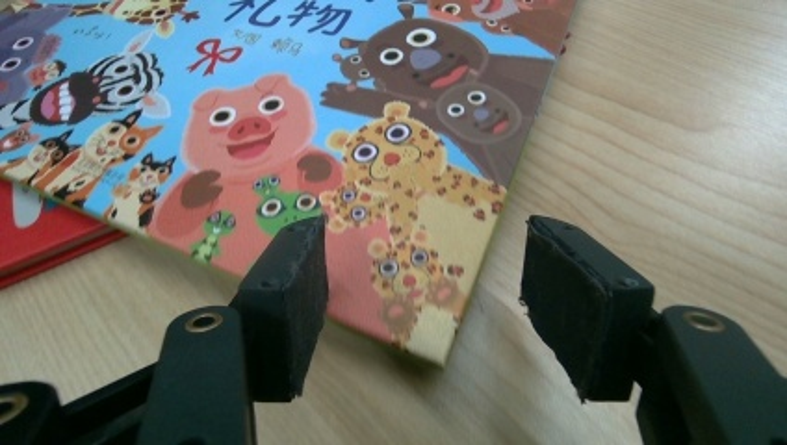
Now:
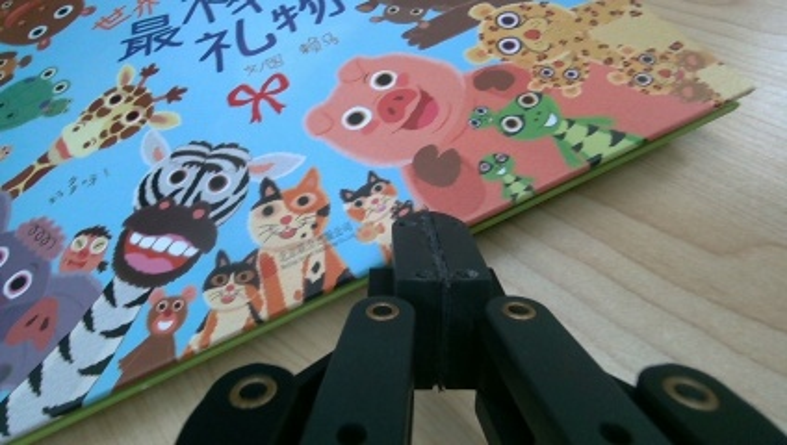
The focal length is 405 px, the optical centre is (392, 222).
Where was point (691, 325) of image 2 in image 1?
[673, 173]
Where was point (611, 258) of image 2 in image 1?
[614, 132]
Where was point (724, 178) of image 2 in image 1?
[698, 85]
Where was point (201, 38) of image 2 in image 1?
out of view
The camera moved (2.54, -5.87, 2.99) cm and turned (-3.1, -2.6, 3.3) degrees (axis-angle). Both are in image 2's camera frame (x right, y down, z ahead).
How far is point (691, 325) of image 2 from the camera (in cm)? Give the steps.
Same point in image 1: (673, 173)
Lens distortion: small
Corrected for the turn = (673, 173) rotated by (3.1, 2.6, -3.3) degrees = (700, 131)
Parallax in y = 131 − 325 = -194 px
Pixels from centre = 131 − 222 = -91 px
Depth = (focal length × move down − pixels from centre × move ahead) ÷ parallax = (405 × (-5.87) − (-91) × 2.99) ÷ (-194) = (-2377.35 − (-272.09)) ÷ (-194) = -2105.26 ÷ (-194) = 10.9 cm
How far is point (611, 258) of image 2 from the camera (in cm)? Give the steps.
Same point in image 1: (614, 132)
Lens distortion: small
Corrected for the turn = (614, 132) rotated by (3.1, 2.6, -3.3) degrees = (636, 92)
Parallax in y = 92 − 258 = -166 px
Pixels from centre = 92 − 222 = -130 px
Depth = (focal length × move down − pixels from centre × move ahead) ÷ parallax = (405 × (-5.87) − (-130) × 2.99) ÷ (-166) = (-2377.35 − (-388.7)) ÷ (-166) = -1988.65 ÷ (-166) = 12.0 cm
